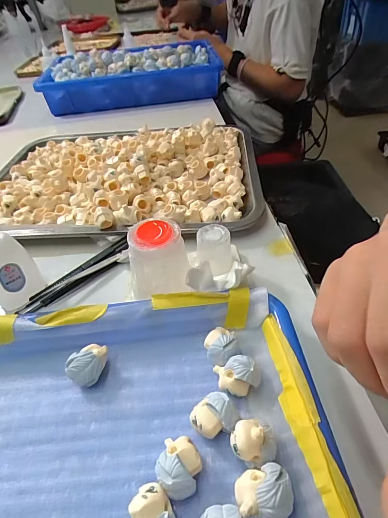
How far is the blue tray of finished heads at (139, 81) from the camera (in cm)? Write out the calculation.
Edge pixels: (33, 89), (222, 66)
Physical size ~ 41.1 cm
Apparent size = sqrt((222 - 33)**2 + (89 - 66)**2) = 190 px
Focal length ~ 320 px
Depth = focal length * physical size / apparent size = 320 * 41.1 / 190 = 69.2 cm
